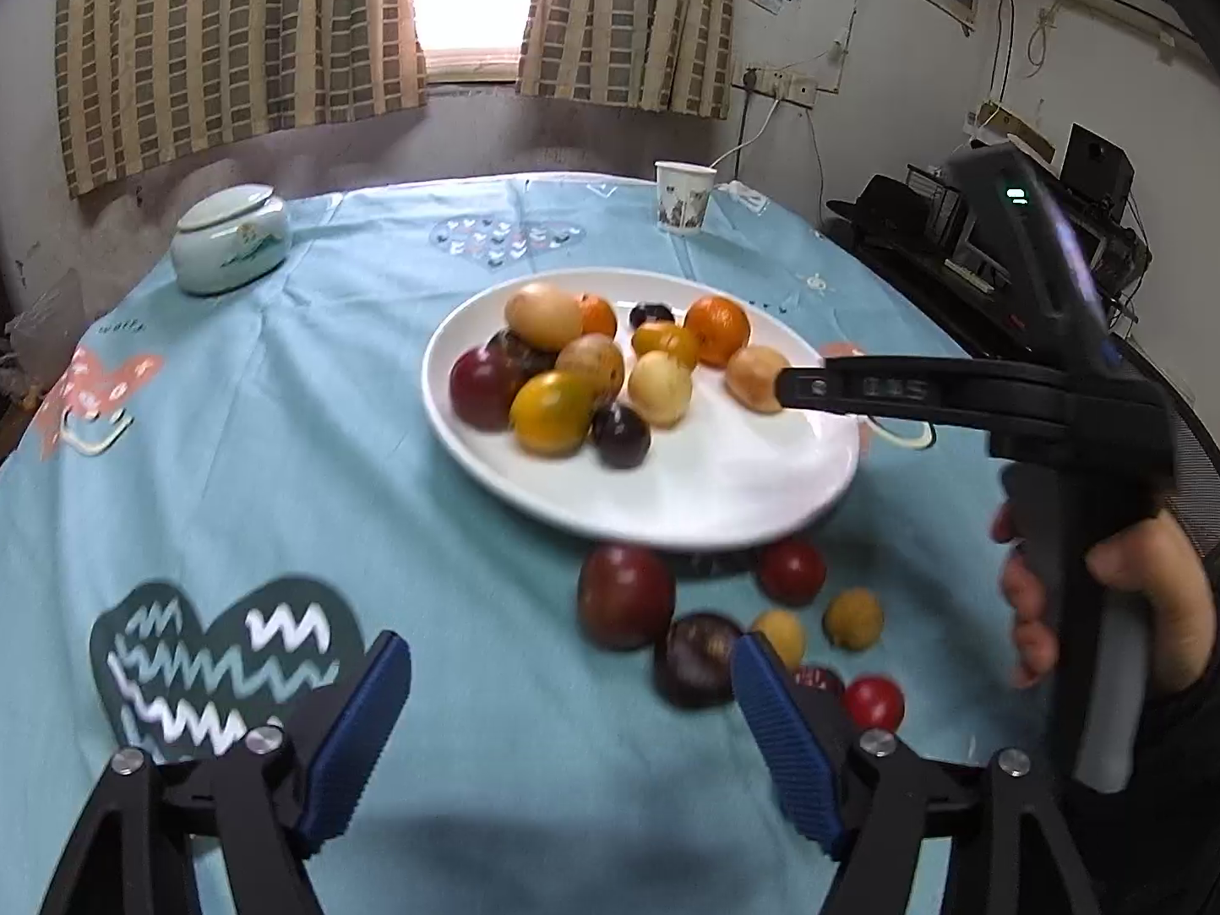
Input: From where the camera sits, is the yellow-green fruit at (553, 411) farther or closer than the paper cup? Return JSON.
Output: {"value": "closer"}
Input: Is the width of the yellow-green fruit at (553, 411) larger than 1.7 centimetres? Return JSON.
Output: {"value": true}
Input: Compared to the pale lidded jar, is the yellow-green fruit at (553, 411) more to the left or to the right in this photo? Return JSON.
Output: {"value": "right"}
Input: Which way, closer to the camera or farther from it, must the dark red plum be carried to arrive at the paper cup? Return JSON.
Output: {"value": "farther"}
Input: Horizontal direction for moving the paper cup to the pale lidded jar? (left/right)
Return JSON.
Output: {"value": "left"}
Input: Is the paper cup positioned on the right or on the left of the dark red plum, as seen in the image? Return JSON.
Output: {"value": "right"}
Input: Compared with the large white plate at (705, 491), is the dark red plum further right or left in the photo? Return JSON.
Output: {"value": "left"}
